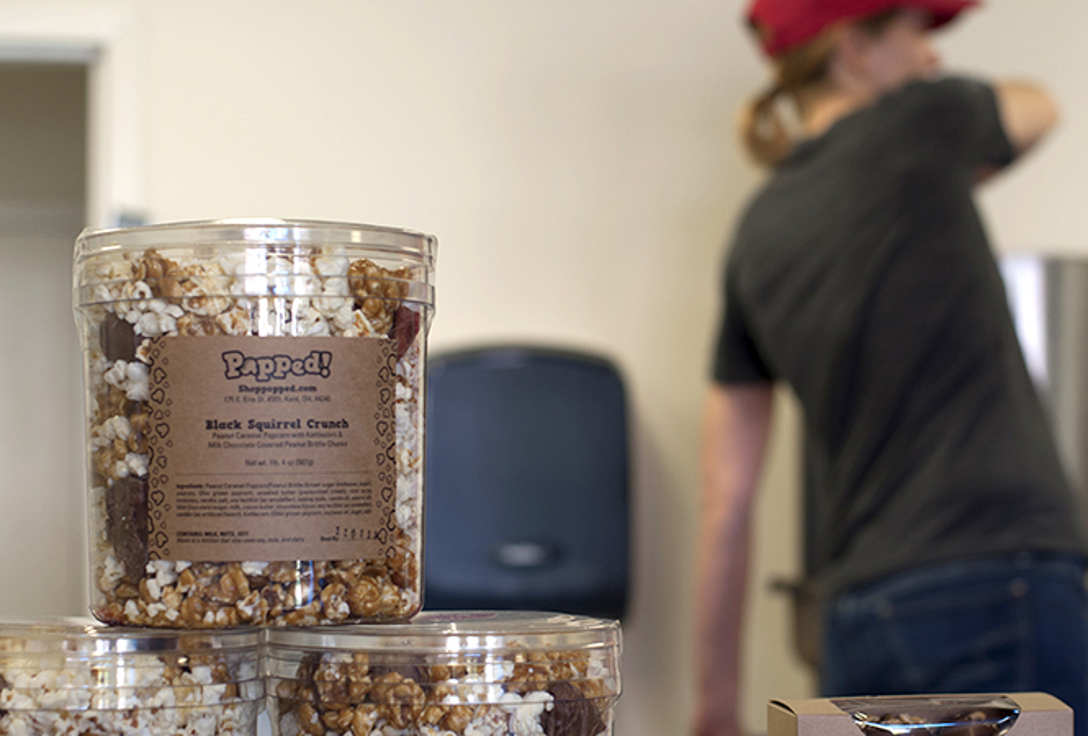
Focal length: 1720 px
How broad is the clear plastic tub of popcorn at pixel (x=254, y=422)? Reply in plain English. The real-world width of the clear plastic tub of popcorn at pixel (x=254, y=422) is close to 0.153 meters.
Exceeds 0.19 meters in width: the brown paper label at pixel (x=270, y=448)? No.
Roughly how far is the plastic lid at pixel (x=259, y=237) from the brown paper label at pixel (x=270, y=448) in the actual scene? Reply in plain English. Measured in 3D, the distance from the plastic lid at pixel (x=259, y=237) to the brown paper label at pixel (x=270, y=448) is 0.098 meters.
